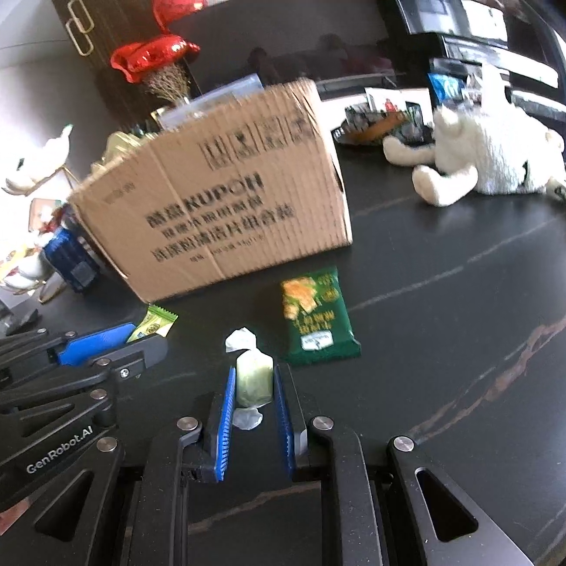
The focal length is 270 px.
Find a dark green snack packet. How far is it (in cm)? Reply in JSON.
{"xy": [321, 335], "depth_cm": 17.8}
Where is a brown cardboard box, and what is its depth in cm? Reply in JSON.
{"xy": [234, 193], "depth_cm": 19.9}
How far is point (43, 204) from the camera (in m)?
1.676
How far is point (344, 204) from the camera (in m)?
0.209
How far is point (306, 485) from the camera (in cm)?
12.7
